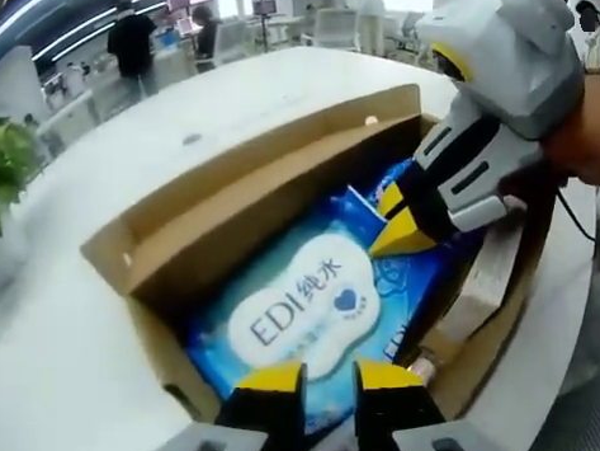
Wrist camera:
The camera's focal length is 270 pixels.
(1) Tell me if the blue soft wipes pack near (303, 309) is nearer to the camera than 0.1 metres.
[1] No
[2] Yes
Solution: 1
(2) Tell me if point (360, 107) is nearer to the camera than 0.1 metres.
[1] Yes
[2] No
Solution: 2
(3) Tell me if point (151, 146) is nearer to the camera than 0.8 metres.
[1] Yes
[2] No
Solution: 1
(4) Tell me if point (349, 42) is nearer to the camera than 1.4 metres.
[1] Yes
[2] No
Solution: 2
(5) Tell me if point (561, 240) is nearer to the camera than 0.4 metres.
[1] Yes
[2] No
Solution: 1
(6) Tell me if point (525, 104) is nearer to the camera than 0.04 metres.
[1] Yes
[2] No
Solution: 2
